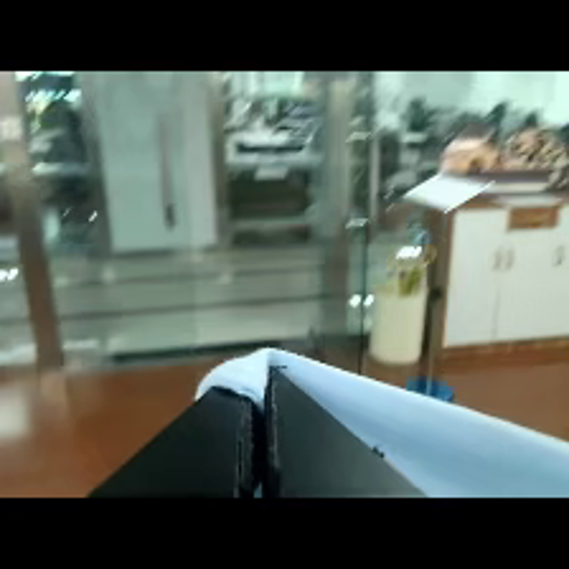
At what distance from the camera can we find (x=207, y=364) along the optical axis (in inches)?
98.27
